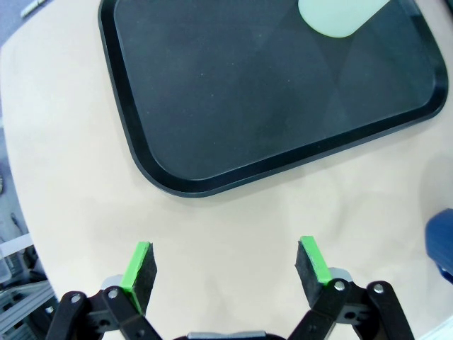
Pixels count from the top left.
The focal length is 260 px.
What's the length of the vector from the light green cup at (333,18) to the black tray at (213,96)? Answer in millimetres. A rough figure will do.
Around 128 millimeters.
